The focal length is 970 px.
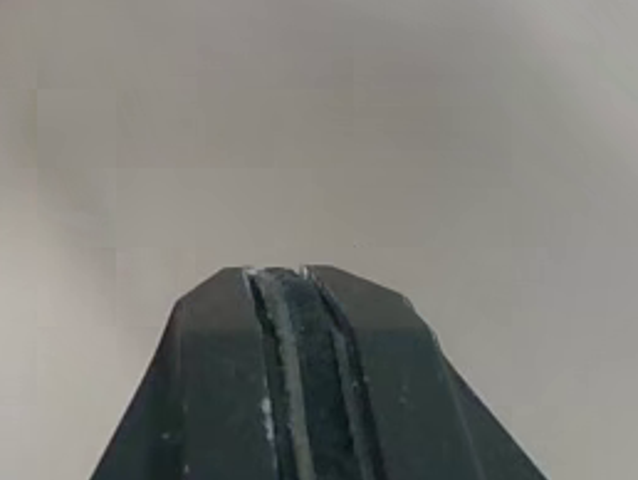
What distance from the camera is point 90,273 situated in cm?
17.0

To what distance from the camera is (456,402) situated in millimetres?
71

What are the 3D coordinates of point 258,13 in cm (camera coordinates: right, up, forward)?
(-1.2, 4.3, 18.5)

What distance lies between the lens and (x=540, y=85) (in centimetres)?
18.0

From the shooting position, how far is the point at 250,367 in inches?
2.81

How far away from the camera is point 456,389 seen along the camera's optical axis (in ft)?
0.241

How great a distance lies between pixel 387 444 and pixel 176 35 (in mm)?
133

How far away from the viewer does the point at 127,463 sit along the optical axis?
6.7cm

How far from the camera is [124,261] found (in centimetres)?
17.1

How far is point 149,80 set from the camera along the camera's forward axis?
18.1 cm

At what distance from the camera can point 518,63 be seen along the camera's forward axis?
0.181m

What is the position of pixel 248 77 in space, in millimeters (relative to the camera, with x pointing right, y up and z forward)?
(-13, 30, 181)

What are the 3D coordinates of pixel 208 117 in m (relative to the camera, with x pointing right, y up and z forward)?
(-0.021, 0.023, 0.179)
